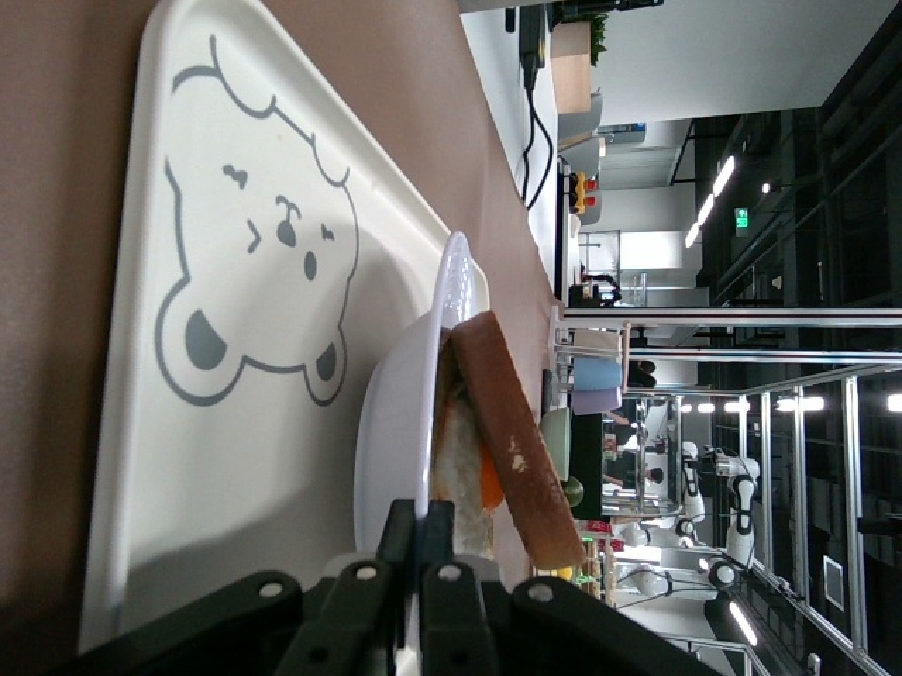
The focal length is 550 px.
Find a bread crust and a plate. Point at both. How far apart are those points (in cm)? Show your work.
Bread crust: pixel (515, 438), depth ≈ 17.4 cm
Plate: pixel (402, 424), depth ≈ 16.4 cm
Difference across the image ≈ 3.5 cm
Depth difference = 17.4 - 16.4 = 1.0 cm
Straight-line distance = √(difference across the image² + depth difference²) = √(3.5² + 1.0²) = 3.6 cm
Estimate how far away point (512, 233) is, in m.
0.691
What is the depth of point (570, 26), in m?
1.321
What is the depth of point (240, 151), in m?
0.161
